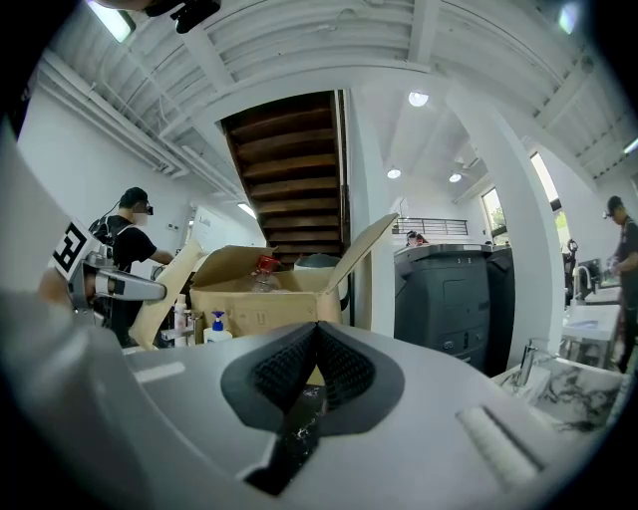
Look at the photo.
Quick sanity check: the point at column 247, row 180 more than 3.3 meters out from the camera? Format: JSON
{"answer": false}
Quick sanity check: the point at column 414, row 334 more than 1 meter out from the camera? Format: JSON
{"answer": false}
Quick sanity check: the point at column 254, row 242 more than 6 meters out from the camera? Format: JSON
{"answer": false}
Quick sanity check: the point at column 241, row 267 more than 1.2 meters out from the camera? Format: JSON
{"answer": false}
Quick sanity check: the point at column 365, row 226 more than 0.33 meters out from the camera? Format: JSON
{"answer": true}
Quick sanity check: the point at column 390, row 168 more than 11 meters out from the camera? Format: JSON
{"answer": false}
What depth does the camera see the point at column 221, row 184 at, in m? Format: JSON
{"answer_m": 2.17}
